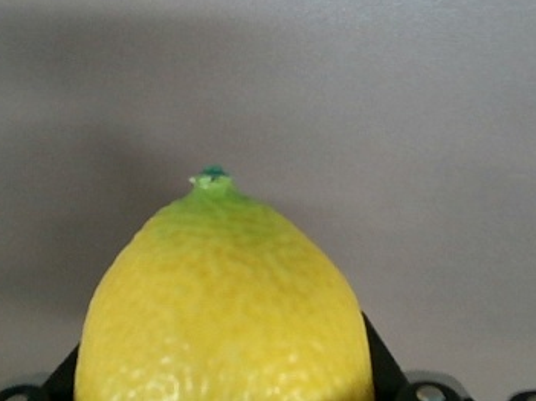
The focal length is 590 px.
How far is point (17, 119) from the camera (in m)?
0.243
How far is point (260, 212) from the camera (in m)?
0.124
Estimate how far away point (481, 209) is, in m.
0.260
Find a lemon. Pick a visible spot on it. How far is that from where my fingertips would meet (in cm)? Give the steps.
Where the fingertips would meet: pixel (236, 331), depth: about 16.4 cm
Lemon: pixel (222, 369), depth: about 9.6 cm
Forward = object depth - fingertip depth = 9.6 - 16.4 = -6.8 cm
Right of the fingertips: about 0.2 cm
Down from the fingertips: about -1.8 cm
Total distance = sqrt(forward^2 + right^2 + down^2) = sqrt((-6.8)^2 + 0.2^2 + (-1.8)^2) = 7.0 cm
